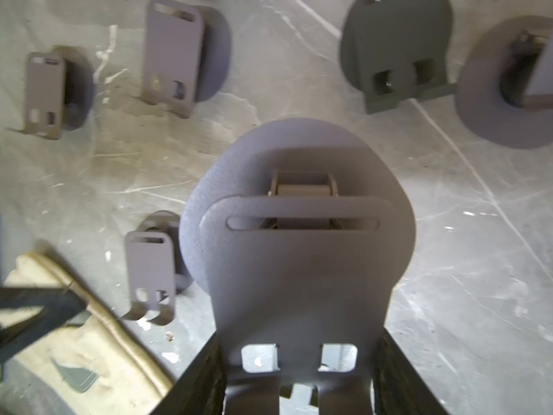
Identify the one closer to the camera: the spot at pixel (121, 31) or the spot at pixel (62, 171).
the spot at pixel (121, 31)
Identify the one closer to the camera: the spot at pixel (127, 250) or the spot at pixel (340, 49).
the spot at pixel (340, 49)
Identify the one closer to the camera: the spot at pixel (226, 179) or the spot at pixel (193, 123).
the spot at pixel (226, 179)
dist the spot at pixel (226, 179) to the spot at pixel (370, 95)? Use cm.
14.5 centimetres
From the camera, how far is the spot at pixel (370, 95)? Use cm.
17.3 centimetres
